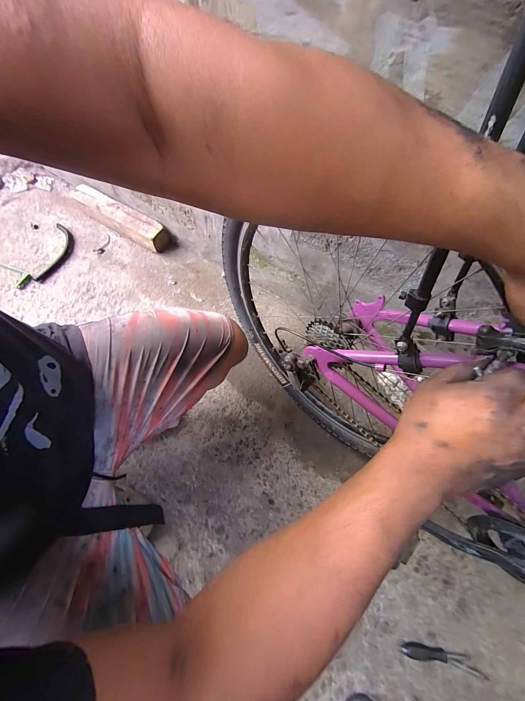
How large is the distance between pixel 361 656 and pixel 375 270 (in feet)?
2.81

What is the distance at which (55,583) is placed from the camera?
1.080ft

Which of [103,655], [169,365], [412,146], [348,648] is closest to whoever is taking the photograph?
[412,146]

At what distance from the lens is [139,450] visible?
2.363ft

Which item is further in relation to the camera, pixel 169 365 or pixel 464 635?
pixel 464 635

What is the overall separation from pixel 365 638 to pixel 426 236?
0.84m

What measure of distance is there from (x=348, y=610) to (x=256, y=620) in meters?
0.07

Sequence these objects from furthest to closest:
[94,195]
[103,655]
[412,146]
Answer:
[94,195] → [103,655] → [412,146]

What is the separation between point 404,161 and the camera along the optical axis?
147 mm

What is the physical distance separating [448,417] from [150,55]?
0.31 metres

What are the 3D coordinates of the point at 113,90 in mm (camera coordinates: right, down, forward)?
(-73, -128, 132)

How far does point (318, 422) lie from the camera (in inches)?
29.79

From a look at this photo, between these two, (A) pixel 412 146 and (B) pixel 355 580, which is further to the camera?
(B) pixel 355 580

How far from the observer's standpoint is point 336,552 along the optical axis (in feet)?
0.68

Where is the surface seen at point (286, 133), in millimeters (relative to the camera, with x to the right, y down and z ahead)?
(13, -115, 143)

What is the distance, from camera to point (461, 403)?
22.9 cm

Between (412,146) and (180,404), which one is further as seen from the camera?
(180,404)

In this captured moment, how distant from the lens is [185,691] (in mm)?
165

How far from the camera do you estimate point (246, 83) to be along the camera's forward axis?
131 mm

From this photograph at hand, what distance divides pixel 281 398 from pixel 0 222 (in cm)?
125.6

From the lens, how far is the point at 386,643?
59.5 centimetres

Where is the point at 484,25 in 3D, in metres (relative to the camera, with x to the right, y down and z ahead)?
(0.239, -0.349, 0.289)

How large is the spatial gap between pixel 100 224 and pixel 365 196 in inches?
46.35
